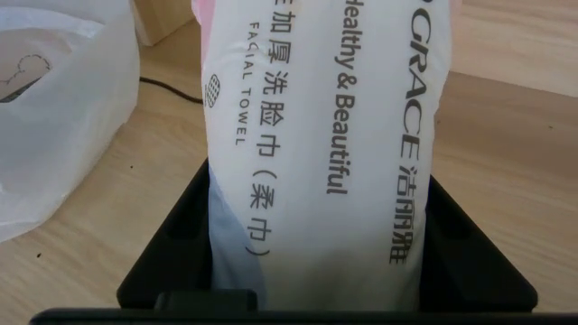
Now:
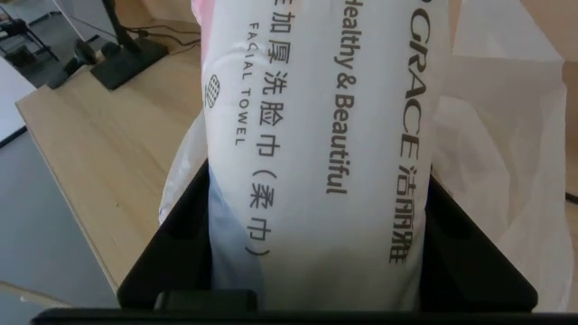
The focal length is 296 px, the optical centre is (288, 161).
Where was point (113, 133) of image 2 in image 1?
out of view
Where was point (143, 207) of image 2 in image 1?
out of view
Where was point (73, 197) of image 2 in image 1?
out of view
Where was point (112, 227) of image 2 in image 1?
out of view
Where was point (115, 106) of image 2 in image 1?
out of view
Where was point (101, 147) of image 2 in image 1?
out of view
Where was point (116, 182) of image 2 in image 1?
out of view
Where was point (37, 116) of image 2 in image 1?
out of view
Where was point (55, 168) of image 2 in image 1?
out of view
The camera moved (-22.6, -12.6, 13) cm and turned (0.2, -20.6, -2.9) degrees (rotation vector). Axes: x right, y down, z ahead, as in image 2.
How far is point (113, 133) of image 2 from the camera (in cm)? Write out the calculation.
Same point in image 1: out of view, so can't triangulate
Estimated depth ≈ 52.8 cm
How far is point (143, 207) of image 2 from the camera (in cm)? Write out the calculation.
Same point in image 1: out of view, so can't triangulate
Estimated depth ≈ 38.6 cm
